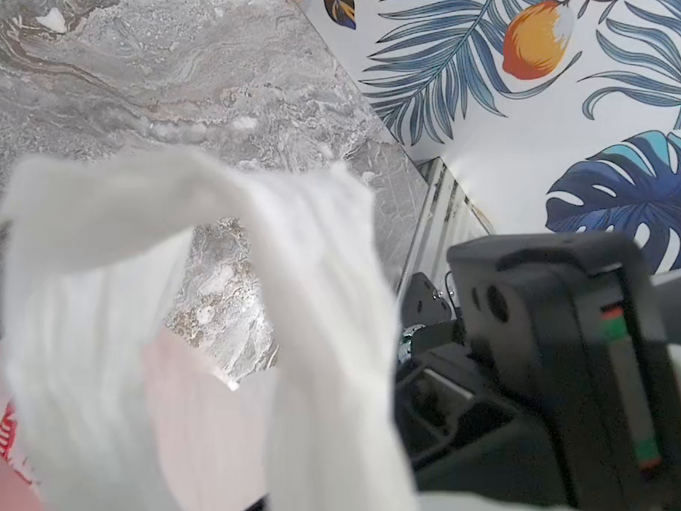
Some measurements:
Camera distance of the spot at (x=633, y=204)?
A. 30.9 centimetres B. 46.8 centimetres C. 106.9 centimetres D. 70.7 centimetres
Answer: D. 70.7 centimetres
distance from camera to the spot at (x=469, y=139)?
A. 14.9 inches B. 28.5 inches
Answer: B. 28.5 inches
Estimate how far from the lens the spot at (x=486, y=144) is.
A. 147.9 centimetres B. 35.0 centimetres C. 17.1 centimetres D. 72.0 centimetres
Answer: D. 72.0 centimetres
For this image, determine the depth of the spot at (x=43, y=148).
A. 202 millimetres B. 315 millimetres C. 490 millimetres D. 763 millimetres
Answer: B. 315 millimetres
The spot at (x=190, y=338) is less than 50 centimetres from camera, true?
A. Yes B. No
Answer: A. Yes
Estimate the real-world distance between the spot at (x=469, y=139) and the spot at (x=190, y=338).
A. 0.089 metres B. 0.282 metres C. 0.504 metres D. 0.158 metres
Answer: C. 0.504 metres
